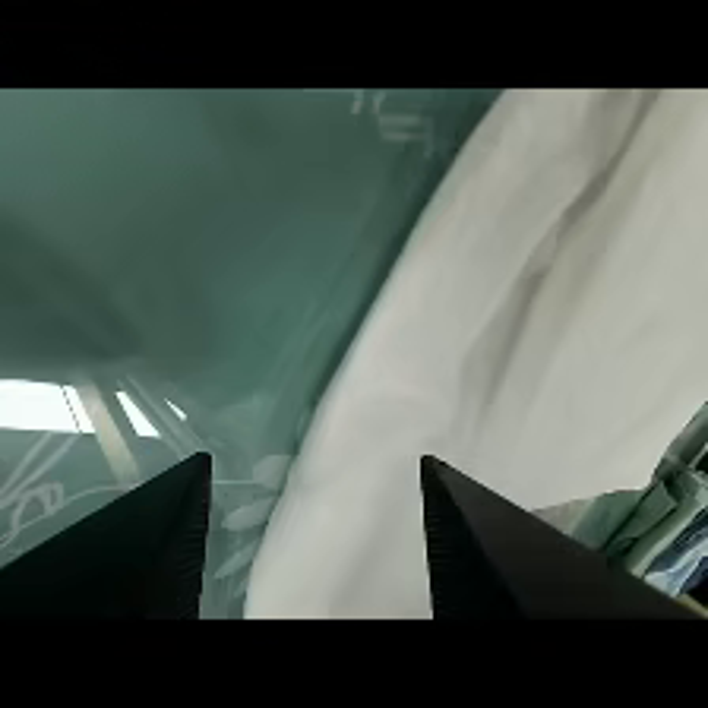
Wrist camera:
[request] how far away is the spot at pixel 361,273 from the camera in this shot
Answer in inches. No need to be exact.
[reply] It's roughly 9 inches from the lens.
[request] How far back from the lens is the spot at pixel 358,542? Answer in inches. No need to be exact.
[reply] It's about 12 inches away.
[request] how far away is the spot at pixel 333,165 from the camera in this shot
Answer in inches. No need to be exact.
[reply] I'd say 7 inches.
